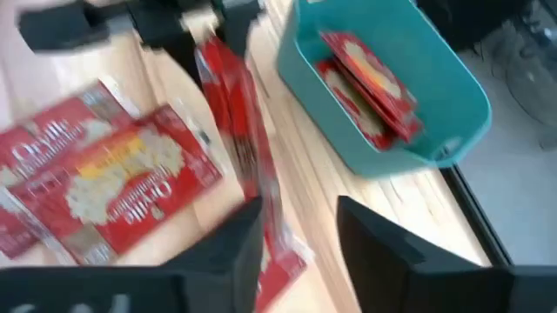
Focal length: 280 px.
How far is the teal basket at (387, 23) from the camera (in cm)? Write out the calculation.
Real size ≈ 20.5 cm
Edges: (317, 124), (438, 34)
Size in pixels = sqrt((438 - 317)^2 + (124 - 34)^2) = 151 px
Depth = focal length * real size / size in pixels = 280 * 20.5 / 151 = 38.0 cm
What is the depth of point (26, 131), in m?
0.271
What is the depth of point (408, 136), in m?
0.387
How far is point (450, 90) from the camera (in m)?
0.397
